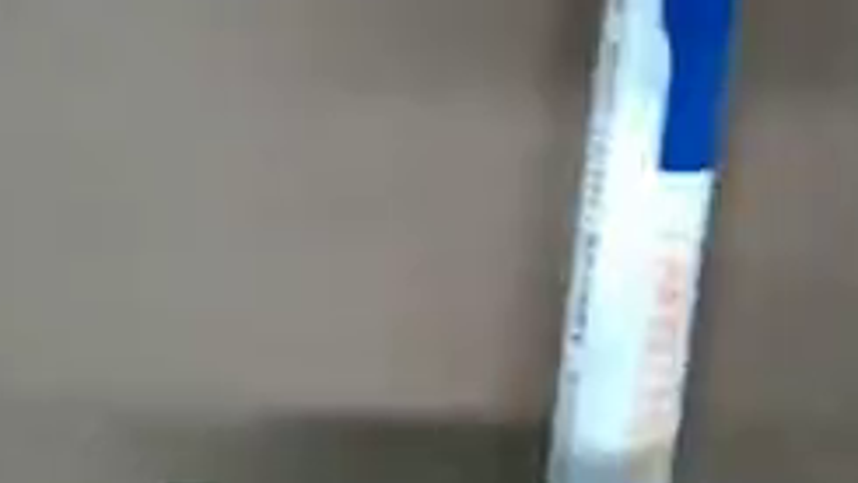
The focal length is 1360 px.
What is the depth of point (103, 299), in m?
0.17
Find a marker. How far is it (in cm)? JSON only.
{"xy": [635, 264], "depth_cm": 16.0}
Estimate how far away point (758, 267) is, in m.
0.17
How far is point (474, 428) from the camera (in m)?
0.18
